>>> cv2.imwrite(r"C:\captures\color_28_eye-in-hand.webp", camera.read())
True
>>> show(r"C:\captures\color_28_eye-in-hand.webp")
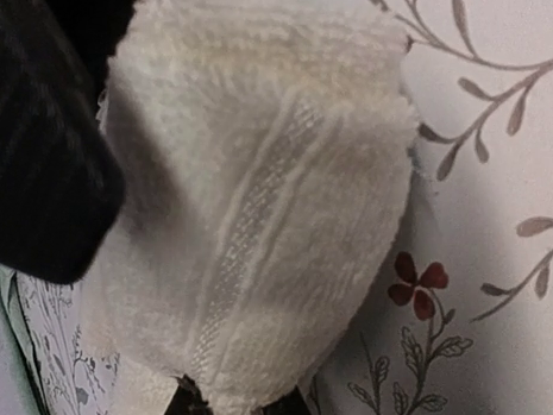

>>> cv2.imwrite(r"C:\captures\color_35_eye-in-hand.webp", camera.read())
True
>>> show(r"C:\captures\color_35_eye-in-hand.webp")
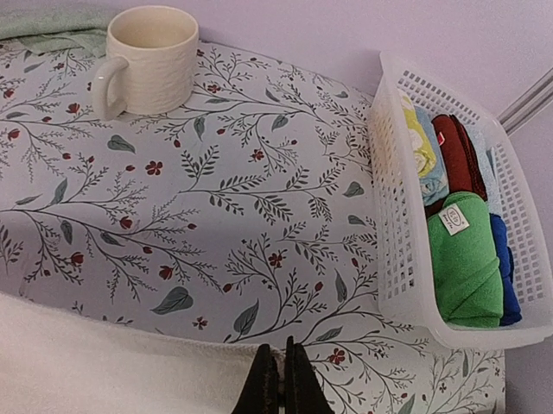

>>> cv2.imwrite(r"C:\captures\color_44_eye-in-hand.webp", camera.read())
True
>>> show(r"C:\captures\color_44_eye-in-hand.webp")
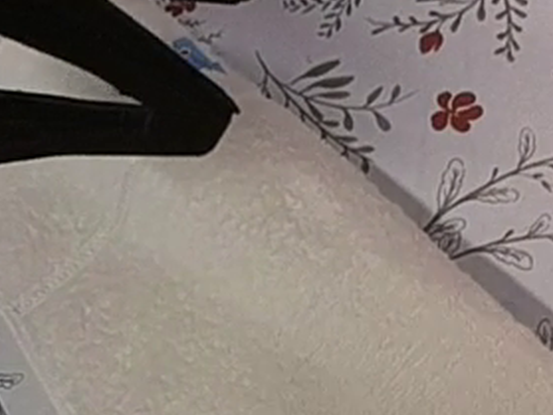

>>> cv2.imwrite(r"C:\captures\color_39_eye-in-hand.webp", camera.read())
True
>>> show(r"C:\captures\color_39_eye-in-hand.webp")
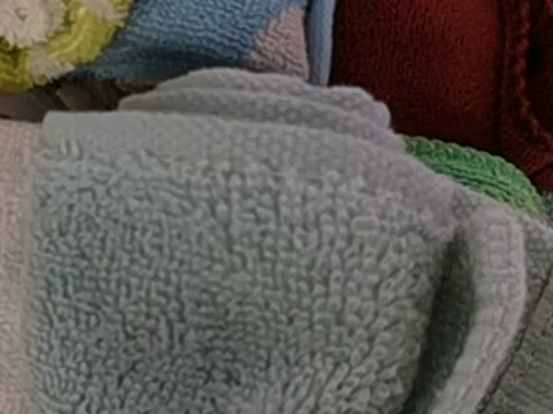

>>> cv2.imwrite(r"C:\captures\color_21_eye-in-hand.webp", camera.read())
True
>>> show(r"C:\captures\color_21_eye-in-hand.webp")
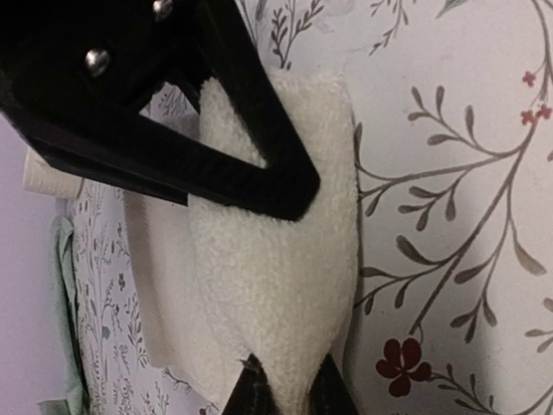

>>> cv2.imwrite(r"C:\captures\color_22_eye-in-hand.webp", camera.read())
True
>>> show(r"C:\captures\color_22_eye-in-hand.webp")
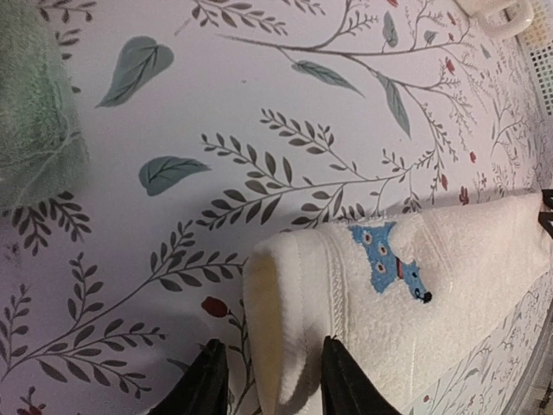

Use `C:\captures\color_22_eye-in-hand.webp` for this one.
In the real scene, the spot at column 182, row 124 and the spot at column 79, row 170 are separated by 4 cm, point to point.
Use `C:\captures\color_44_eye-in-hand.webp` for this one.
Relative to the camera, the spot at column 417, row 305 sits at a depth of 17 cm.
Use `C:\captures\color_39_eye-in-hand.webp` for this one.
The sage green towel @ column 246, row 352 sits 7 cm from the camera.
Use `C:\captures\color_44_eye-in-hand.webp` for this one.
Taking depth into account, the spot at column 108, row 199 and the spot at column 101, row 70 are 10 cm apart.
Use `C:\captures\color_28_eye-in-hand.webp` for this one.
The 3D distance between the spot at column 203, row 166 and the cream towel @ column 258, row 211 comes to 1 cm.
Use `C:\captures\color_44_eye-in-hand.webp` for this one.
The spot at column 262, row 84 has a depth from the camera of 24 cm.
